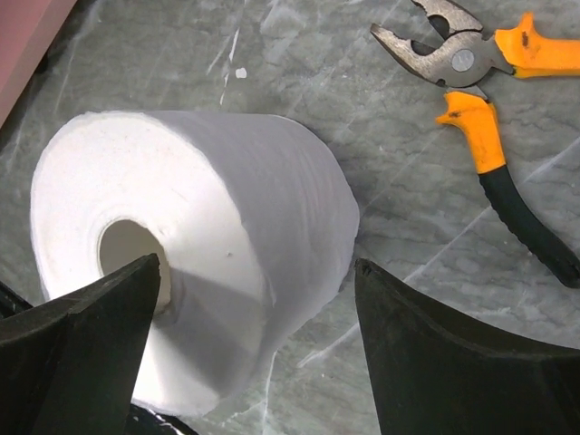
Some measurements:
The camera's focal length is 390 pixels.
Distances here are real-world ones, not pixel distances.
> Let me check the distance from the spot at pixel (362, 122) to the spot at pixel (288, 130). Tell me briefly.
They're about 0.039 m apart.
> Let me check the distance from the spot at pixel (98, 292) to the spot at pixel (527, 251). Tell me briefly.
They're about 0.172 m apart.
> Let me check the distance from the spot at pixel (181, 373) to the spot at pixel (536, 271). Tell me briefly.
They're about 0.154 m apart.
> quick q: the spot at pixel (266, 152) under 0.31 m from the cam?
yes
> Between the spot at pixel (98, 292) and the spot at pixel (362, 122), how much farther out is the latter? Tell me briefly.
Approximately 0.093 m.
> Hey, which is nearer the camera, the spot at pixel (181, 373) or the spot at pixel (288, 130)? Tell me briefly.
Should be the spot at pixel (181, 373).
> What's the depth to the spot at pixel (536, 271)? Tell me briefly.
It's roughly 0.177 m from the lens.
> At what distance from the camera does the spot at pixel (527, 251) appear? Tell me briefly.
0.177 m, roughly.
